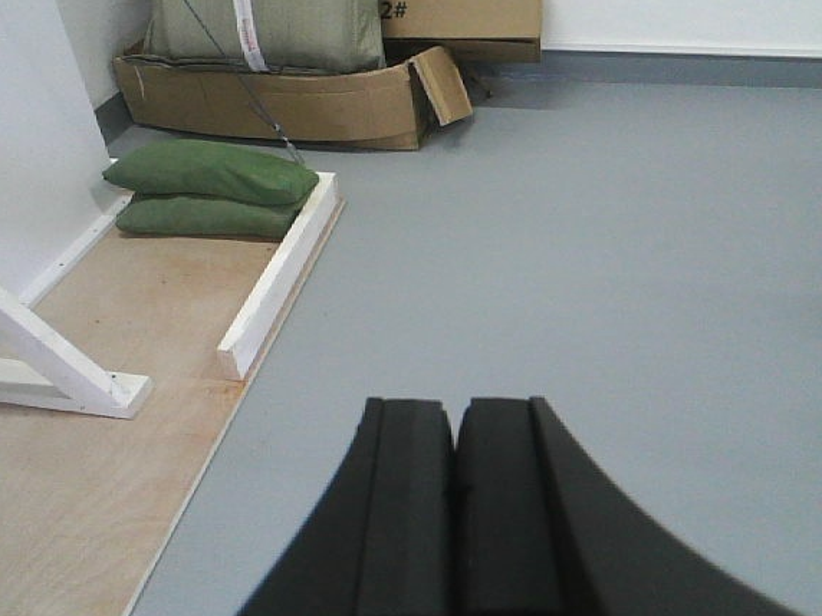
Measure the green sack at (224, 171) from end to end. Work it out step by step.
Actual span ~ 46.4 cm
Edge pixels: (118, 161), (317, 180)
Span in the image = sqrt((317 - 118)**2 + (180 - 161)**2) = 200 px
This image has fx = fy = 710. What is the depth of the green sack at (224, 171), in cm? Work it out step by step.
Distance from the camera = focal length * actual span / span in the image = 710 * 46.4 / 200 = 164.7 cm
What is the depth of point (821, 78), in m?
2.310
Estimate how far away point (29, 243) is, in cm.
154.0
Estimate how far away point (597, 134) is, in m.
2.134
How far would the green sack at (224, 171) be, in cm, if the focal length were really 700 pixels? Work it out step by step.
Distance from the camera = focal length * actual span / span in the image = 700 * 46.4 / 200 = 162.4 cm
